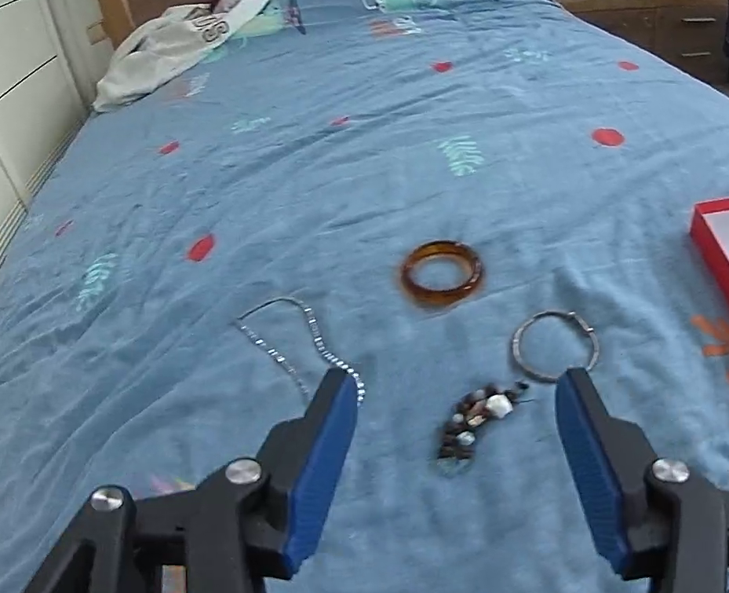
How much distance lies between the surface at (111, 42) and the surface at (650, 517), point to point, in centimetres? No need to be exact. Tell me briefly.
Best guess: 207 cm.
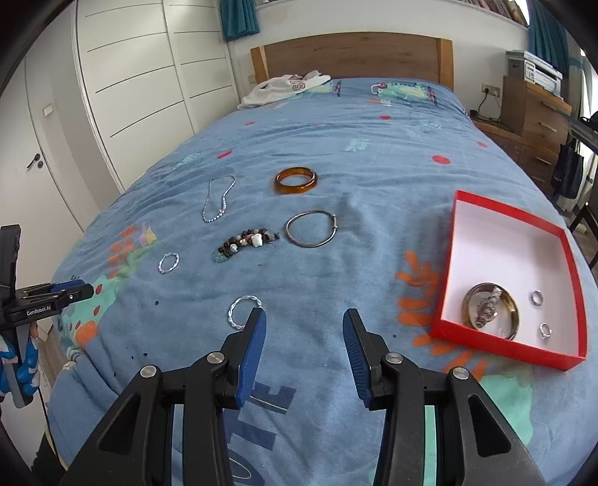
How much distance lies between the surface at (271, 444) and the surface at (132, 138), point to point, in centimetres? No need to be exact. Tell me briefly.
Best guess: 147 cm.
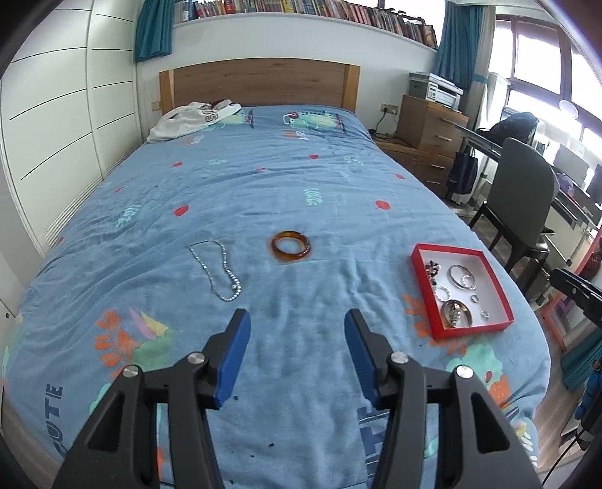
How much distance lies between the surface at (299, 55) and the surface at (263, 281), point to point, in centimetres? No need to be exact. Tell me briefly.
Best guess: 177 cm.
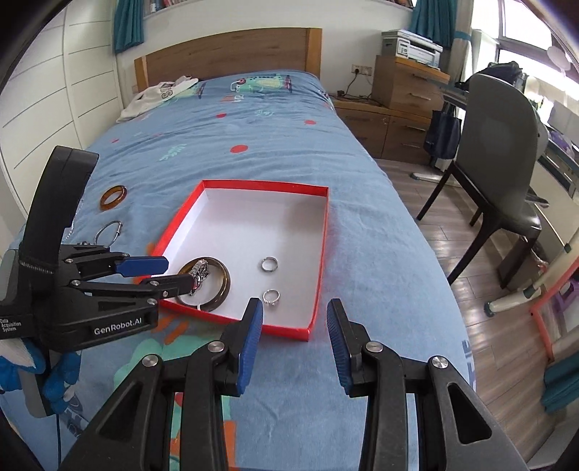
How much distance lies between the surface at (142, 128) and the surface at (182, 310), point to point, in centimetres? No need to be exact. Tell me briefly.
Best guess: 100 cm.
